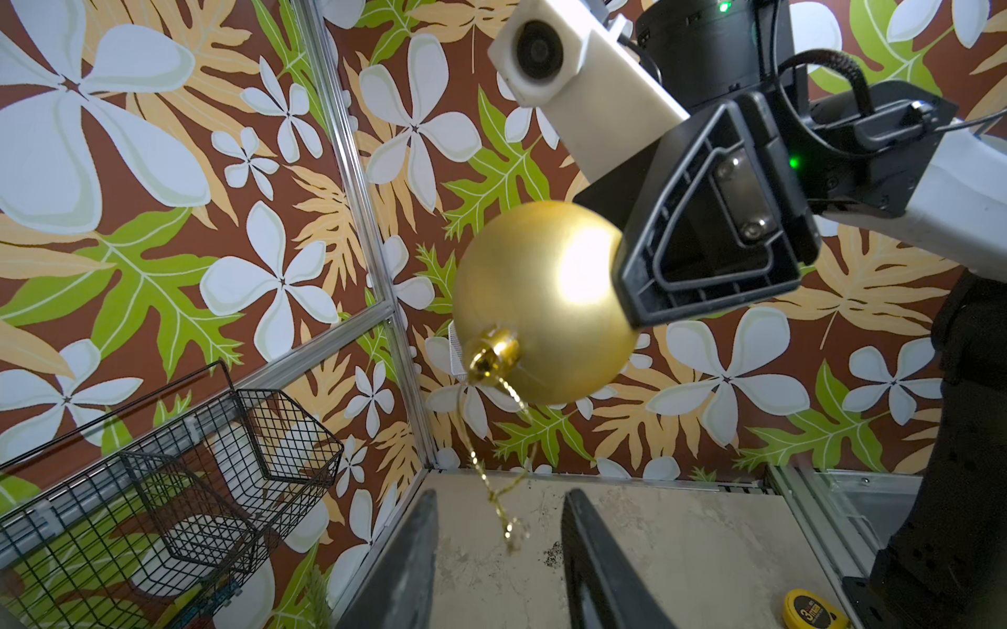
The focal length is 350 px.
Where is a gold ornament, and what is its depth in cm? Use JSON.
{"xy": [543, 328], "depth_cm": 8.3}
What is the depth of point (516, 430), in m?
0.81
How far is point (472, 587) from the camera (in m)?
0.57
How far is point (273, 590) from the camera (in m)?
0.51
